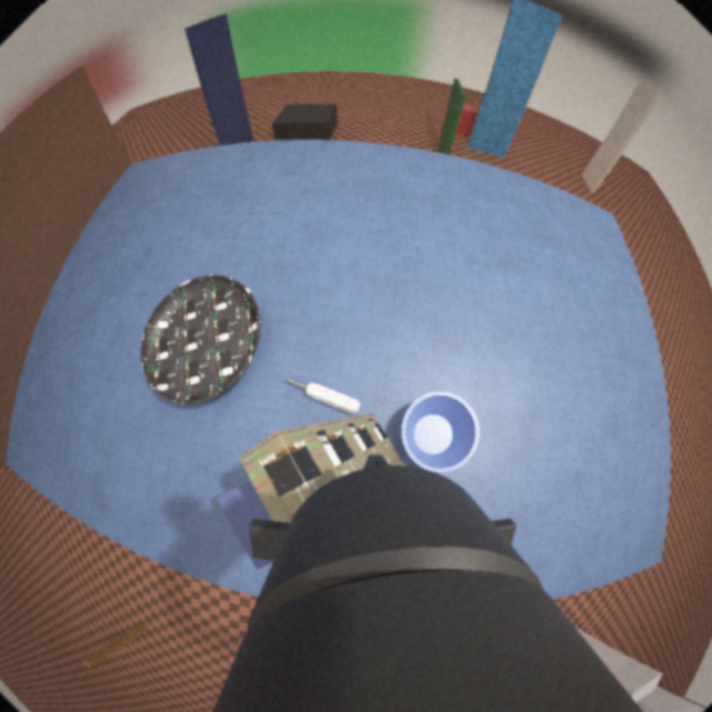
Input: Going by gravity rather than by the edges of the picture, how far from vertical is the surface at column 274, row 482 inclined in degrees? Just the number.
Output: 66
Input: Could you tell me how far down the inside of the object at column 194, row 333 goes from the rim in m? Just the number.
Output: 0.02
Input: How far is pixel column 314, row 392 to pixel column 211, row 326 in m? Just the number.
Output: 0.20
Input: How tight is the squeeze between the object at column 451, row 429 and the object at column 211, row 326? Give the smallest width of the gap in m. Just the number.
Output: 0.22
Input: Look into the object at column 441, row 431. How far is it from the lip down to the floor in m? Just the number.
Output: 0.04
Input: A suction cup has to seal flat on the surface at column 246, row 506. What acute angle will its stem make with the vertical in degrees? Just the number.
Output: 0
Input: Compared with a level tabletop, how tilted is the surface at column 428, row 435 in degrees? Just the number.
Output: 0
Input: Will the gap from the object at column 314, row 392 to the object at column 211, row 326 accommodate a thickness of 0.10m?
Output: No
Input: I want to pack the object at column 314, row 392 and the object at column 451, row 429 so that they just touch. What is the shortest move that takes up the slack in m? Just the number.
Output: 0.06
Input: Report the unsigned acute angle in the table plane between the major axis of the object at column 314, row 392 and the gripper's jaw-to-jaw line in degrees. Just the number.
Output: 20
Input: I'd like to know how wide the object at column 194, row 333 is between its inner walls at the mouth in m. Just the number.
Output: 0.21
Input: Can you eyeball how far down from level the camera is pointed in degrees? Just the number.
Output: 70
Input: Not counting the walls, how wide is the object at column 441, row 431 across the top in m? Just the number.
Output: 0.09
